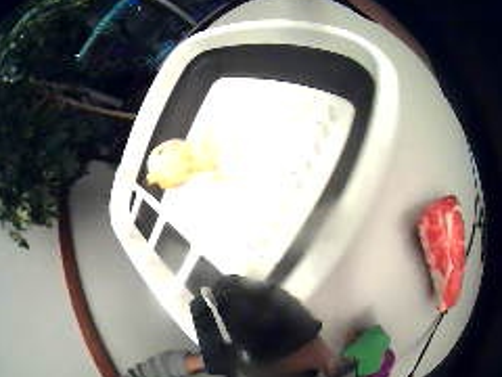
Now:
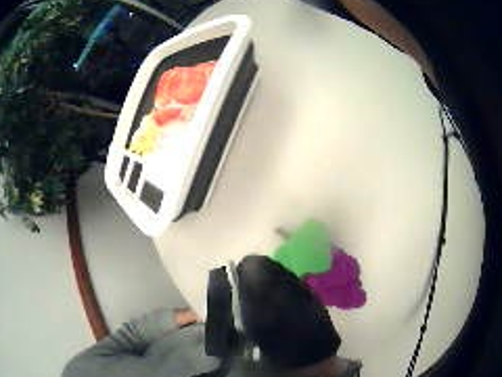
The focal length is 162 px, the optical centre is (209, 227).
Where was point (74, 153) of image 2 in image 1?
[67, 158]
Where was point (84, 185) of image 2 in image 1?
[80, 190]
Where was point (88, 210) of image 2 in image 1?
[82, 214]
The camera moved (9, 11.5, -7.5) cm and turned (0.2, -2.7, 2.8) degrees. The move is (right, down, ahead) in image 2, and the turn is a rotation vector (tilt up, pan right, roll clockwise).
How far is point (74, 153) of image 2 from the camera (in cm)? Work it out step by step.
In image 1: (67, 158)
Lens distortion: too large to triangulate
Depth by eye ~ 61.0 cm
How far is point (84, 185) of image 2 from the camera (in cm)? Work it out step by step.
In image 1: (80, 190)
Lens distortion: too large to triangulate
Depth by eye ~ 157.0 cm
